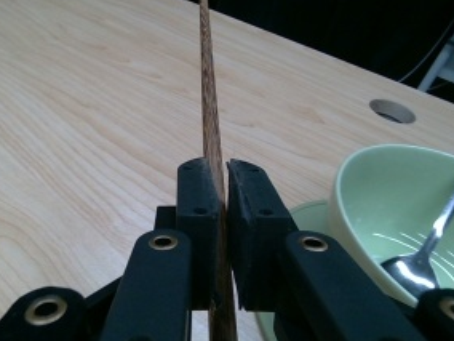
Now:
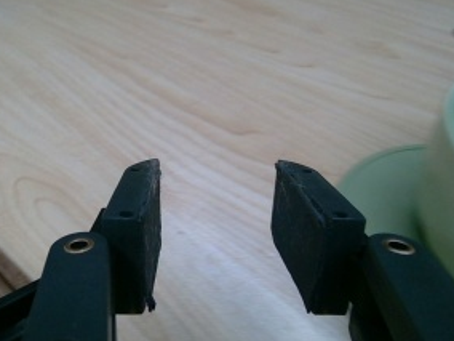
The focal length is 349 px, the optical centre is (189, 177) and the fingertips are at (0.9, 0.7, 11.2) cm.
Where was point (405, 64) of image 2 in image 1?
[329, 129]
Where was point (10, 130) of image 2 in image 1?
out of view
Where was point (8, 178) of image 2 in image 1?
out of view
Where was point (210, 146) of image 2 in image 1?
[158, 193]
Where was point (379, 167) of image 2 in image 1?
[299, 218]
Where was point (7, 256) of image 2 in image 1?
out of view
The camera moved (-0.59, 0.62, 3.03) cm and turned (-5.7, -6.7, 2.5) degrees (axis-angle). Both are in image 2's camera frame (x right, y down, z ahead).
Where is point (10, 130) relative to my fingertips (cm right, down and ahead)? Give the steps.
Same point in image 1: out of view, so can't triangulate
Estimated depth: about 22.8 cm
Right of the camera = (x - centre x) * depth / focal length = (10 - 189) * 22.8 / 349 = -11.7 cm
Down from the camera = (y - centre y) * depth / focal length = (130 - 177) * 22.8 / 349 = -3.1 cm
From the fingertips = (right, down, depth) - fingertips = (-11.7, -3.1, 22.8) - (0.9, 0.7, 11.2) = (-12.6, -3.8, 11.6) cm
Between the fingers? no
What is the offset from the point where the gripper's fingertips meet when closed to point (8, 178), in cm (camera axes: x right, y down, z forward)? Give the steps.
Same point in image 1: out of view, so can't triangulate
Estimated depth: about 20.1 cm
Right of the camera = (x - centre x) * depth / focal length = (8 - 189) * 20.1 / 349 = -10.4 cm
Down from the camera = (y - centre y) * depth / focal length = (178 - 177) * 20.1 / 349 = 0.1 cm
From the fingertips = (right, down, depth) - fingertips = (-10.4, 0.1, 20.1) - (0.9, 0.7, 11.2) = (-11.3, -0.6, 8.9) cm
Between the fingers? no
